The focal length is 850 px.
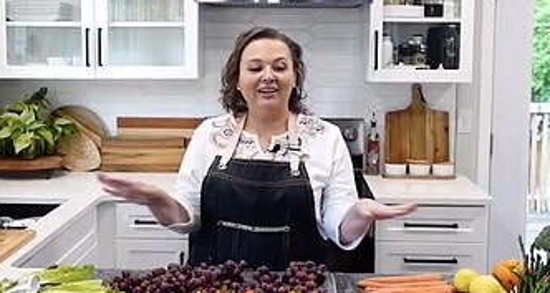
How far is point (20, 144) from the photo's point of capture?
4.06 metres

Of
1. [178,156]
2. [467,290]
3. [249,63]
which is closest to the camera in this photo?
[467,290]

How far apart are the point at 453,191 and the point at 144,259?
1.48m

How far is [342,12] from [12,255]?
2371 mm

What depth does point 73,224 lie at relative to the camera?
340 centimetres

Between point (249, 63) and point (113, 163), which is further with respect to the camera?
point (113, 163)

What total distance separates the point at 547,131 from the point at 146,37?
7.04ft

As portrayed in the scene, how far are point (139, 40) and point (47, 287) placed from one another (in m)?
2.29

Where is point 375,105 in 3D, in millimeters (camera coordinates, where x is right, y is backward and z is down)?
(529, -4489, -219)

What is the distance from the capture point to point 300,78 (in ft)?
10.0

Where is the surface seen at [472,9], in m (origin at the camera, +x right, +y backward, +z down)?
(0.96, -4.11, -0.66)

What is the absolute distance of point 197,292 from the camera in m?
2.01

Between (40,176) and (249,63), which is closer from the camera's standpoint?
(249,63)

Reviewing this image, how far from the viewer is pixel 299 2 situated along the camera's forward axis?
388 centimetres

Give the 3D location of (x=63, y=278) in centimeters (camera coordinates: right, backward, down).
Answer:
(-54, -217, 34)

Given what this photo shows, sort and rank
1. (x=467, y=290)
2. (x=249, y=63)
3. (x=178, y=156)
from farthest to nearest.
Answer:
(x=178, y=156) > (x=249, y=63) > (x=467, y=290)

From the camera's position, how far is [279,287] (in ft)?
6.94

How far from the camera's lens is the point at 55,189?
3.91m

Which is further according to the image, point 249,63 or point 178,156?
point 178,156

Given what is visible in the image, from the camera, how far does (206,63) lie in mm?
4491

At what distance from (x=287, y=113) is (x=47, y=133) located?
67.3 inches

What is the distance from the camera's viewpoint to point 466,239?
3858 mm

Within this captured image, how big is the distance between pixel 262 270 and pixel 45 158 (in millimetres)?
2317
